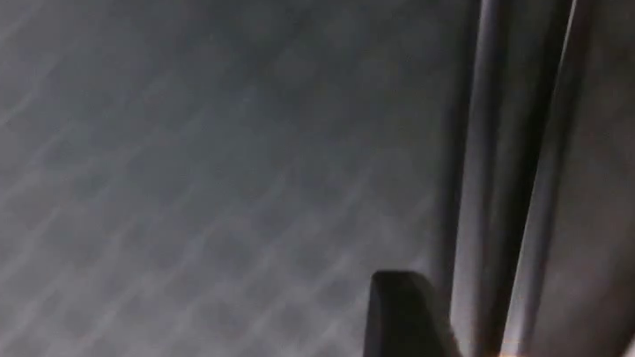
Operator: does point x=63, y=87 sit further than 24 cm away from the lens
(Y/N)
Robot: N
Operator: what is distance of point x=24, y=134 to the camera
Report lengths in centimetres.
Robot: Close to 13.9 cm.
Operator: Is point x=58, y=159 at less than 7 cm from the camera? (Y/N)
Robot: N
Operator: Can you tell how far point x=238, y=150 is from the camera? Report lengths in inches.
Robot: 5.8 in from the camera.
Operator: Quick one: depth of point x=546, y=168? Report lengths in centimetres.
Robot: The camera is 16.0 cm from point x=546, y=168.
